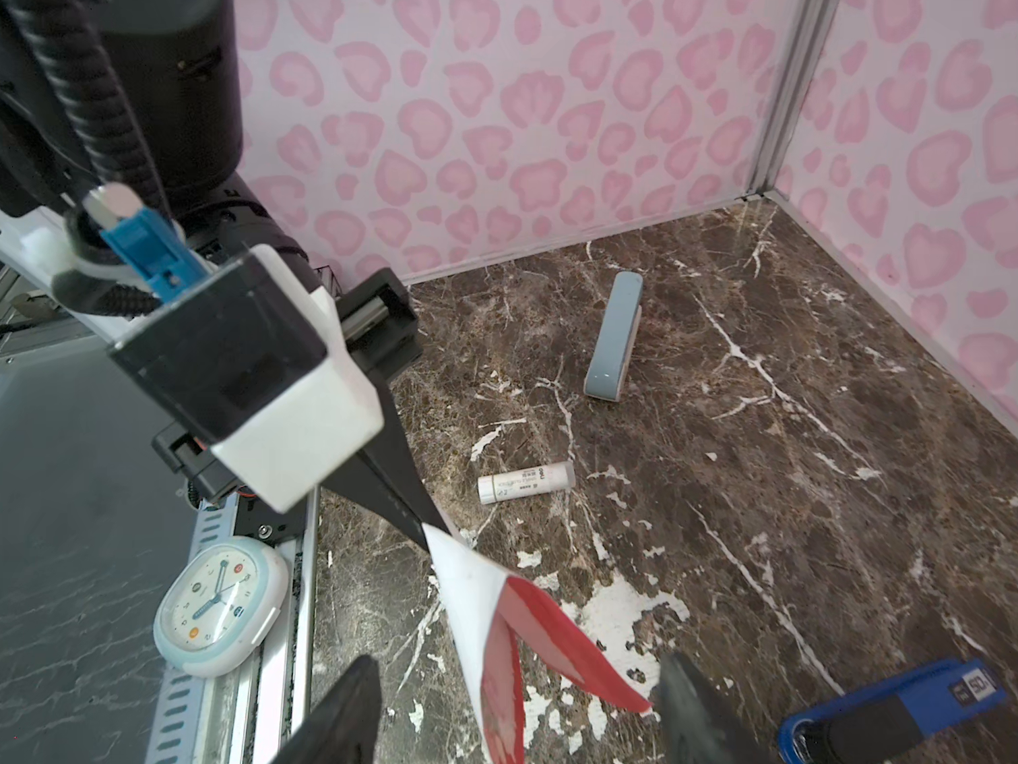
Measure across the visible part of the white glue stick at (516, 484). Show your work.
Actual size ≈ 9.6 cm
Opposite edges: (478, 492), (574, 473)
Apparent size = √((574 - 478)² + (492 - 473)²) = 98 px
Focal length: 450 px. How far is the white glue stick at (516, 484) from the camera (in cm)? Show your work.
Distance = focal length · actual size / apparent size = 450 · 9.6 / 98 = 44.1 cm
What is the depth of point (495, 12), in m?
0.535
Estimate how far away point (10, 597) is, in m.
0.455
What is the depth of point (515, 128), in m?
0.636
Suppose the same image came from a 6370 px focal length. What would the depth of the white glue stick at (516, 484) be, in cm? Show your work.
Distance = focal length · actual size / apparent size = 6370 · 9.6 / 98 = 624.0 cm
